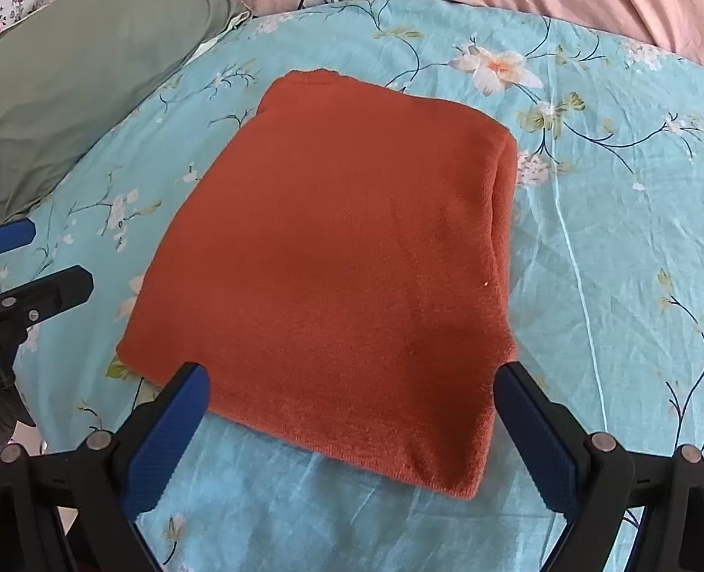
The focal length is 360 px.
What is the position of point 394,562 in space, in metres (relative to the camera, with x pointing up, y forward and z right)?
(-0.132, 0.135, 0.020)

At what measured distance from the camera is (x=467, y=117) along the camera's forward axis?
0.262m

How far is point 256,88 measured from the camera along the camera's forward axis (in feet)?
1.328

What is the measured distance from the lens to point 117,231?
313mm

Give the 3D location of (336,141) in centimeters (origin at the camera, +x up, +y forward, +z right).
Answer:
(11.0, 26.3, -1.2)

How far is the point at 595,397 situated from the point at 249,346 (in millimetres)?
187

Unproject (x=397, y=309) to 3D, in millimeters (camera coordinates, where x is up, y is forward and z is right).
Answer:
(-12, 184, 23)

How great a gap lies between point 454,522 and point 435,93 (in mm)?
361

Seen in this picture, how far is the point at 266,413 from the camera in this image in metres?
0.171

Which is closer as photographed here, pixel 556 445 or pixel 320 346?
pixel 556 445

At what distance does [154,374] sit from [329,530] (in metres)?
0.140

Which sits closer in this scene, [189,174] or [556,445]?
[556,445]

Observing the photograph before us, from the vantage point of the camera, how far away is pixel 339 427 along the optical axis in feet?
0.525

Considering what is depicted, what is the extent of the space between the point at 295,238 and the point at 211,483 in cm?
15.6

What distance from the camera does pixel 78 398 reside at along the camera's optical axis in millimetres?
212

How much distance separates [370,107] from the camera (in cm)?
28.5

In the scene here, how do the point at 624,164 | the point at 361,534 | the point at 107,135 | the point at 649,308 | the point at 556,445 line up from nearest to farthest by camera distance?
the point at 556,445, the point at 361,534, the point at 649,308, the point at 624,164, the point at 107,135

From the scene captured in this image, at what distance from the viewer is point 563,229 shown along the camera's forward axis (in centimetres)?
22.6

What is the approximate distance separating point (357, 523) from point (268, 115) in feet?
1.045

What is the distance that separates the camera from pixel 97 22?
0.359 m

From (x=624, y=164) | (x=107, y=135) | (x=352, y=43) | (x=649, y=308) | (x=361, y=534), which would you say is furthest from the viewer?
(x=107, y=135)

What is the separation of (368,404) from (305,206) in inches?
5.18

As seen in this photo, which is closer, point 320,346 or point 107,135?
point 320,346
